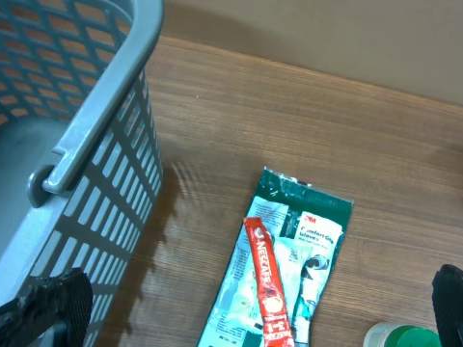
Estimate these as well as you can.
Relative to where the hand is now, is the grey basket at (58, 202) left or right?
left
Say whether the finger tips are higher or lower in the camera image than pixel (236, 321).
higher
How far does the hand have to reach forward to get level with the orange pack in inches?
6.5
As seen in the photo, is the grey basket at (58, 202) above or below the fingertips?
above
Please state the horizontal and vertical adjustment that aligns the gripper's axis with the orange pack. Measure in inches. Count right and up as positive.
+0.3, -9.2
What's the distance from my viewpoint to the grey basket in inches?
6.5
